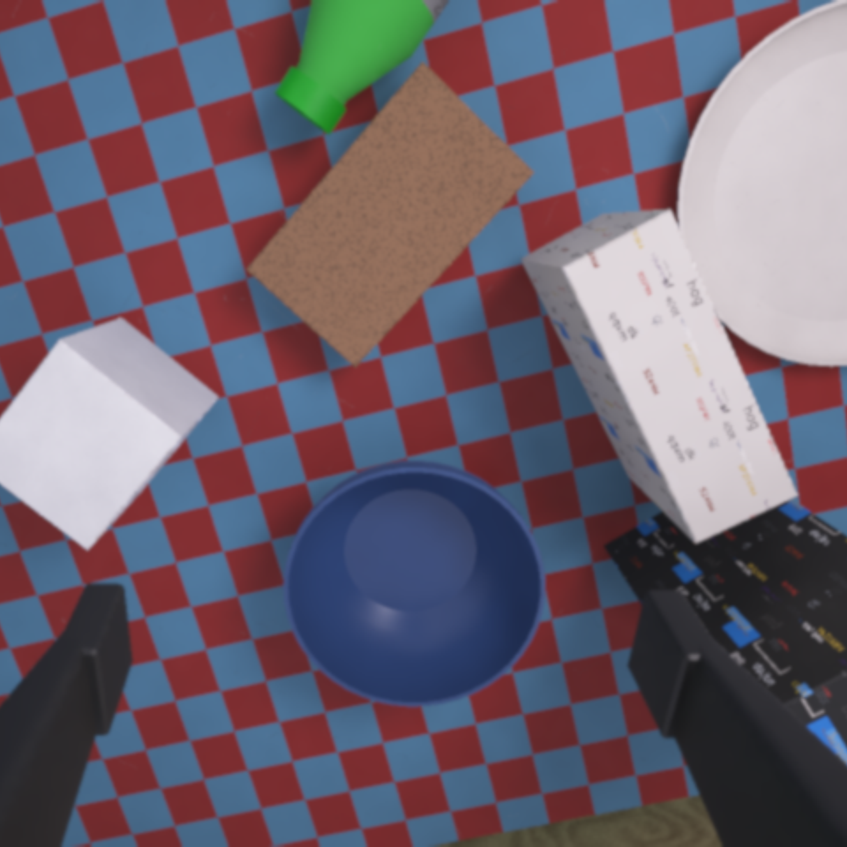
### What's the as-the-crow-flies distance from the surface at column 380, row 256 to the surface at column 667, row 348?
0.131 meters

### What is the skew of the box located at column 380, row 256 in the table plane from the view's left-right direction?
47 degrees

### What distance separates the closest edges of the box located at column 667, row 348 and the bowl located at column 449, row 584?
0.058 meters

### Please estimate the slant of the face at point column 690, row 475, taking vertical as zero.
90 degrees

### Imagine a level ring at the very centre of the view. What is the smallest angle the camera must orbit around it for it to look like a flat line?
75 degrees

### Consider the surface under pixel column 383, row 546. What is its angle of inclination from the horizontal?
0 degrees

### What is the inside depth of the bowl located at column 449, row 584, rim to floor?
0.047 meters

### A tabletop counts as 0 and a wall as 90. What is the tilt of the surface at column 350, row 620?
48 degrees

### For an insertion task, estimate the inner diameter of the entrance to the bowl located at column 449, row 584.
0.121 meters

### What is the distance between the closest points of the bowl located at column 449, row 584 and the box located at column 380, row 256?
0.048 meters

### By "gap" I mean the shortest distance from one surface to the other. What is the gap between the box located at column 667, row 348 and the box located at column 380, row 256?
0.027 meters

